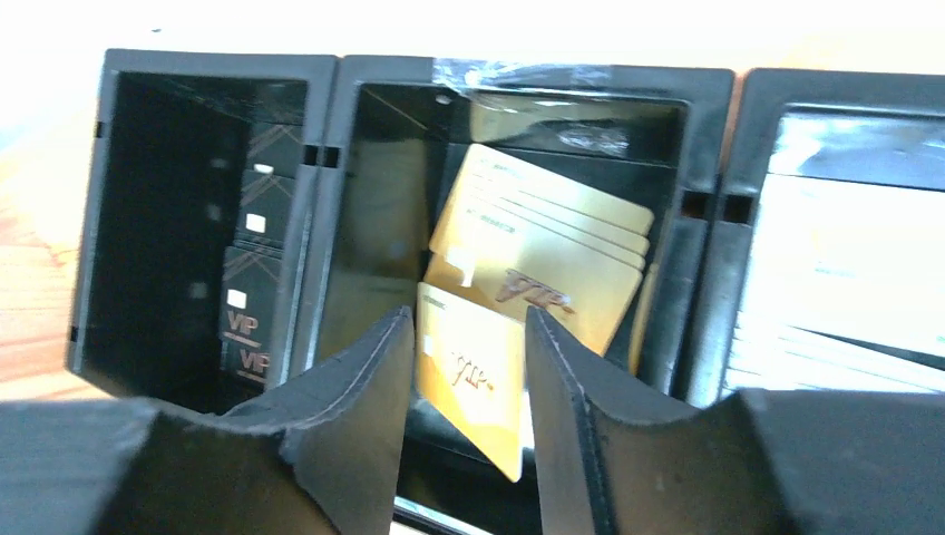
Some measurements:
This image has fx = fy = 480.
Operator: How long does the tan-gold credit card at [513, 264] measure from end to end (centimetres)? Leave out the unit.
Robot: 8.6
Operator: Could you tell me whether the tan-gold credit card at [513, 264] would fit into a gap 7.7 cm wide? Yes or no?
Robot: Yes.
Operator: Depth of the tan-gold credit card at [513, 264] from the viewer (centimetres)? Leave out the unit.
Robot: 21.2
